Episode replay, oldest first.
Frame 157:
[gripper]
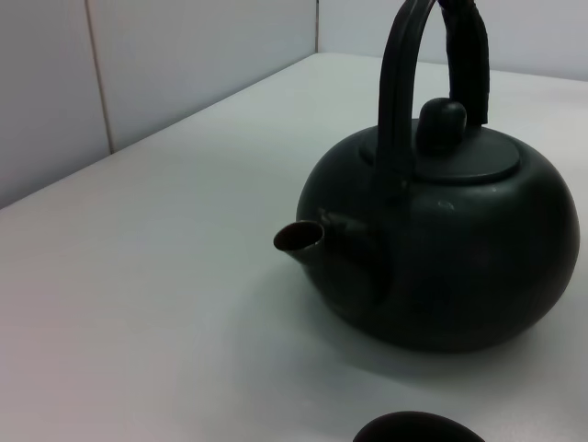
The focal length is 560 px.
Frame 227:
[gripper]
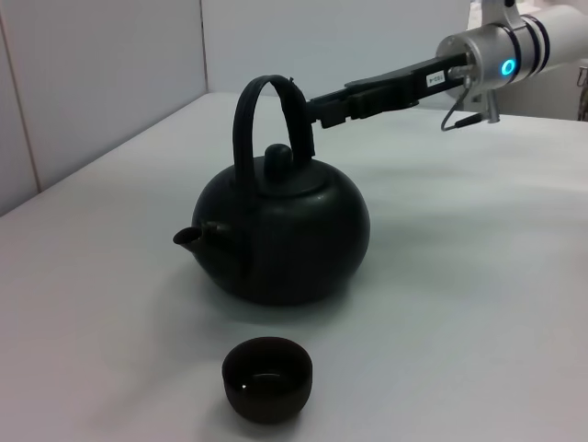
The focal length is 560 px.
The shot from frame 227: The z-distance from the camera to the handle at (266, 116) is 32 in.
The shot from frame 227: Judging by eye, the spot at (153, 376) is 14 in from the camera.
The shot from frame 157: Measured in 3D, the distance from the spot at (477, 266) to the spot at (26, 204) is 13 in.
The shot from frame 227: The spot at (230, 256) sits 14 in from the camera.
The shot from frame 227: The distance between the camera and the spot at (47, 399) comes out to 13 in.
